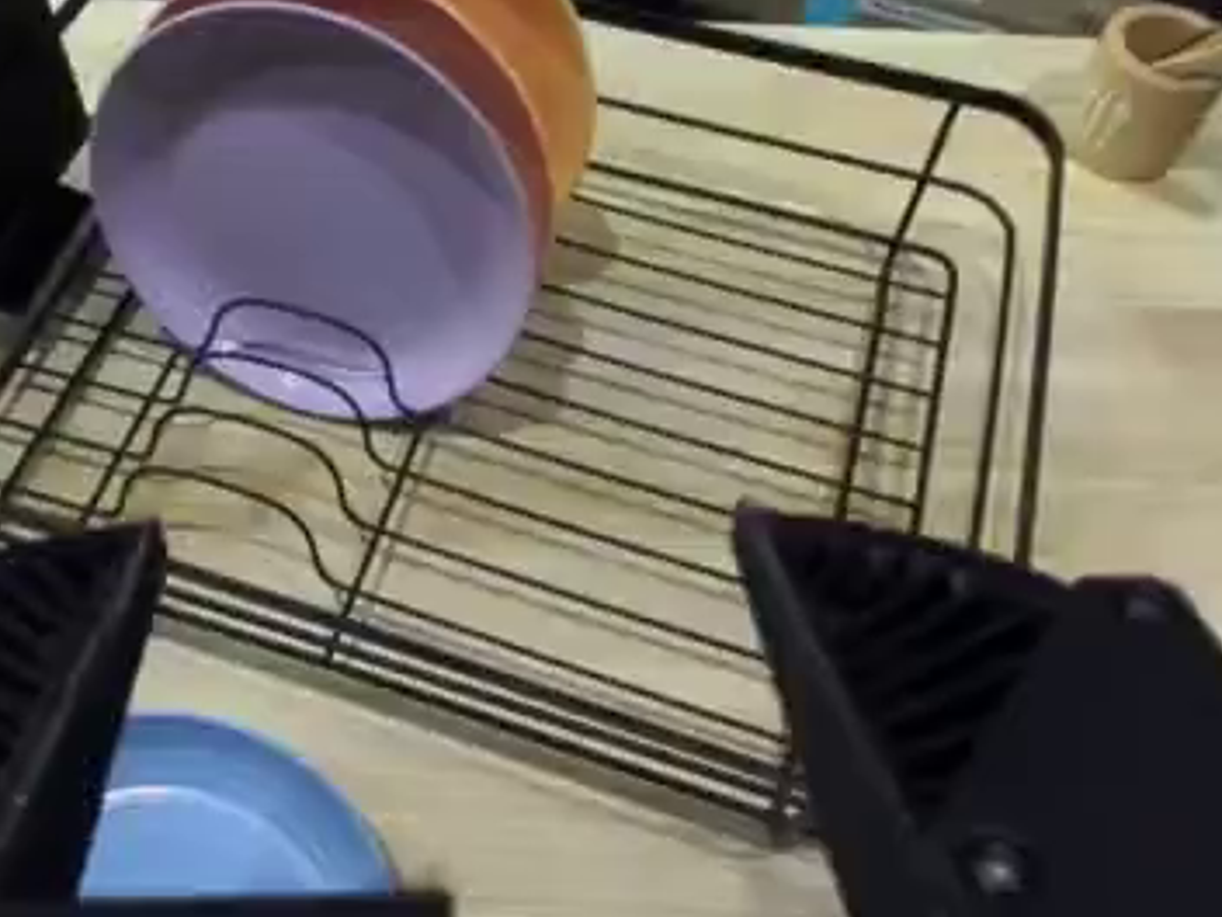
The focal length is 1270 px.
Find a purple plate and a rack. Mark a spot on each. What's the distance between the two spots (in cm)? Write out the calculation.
Purple plate: pixel (303, 178), depth: about 48.4 cm
Rack: pixel (782, 352), depth: about 55.7 cm
Difference across the image: about 21.2 cm
Depth difference = 55.7 - 48.4 = 7.3 cm
Total distance = sqrt(difference across the image^2 + depth difference^2) = sqrt(21.2^2 + 7.3^2) = 22.4 cm
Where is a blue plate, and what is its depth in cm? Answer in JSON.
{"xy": [227, 821], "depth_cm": 43.7}
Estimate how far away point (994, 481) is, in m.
0.523
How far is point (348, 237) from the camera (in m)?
0.493
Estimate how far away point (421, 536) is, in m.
0.504
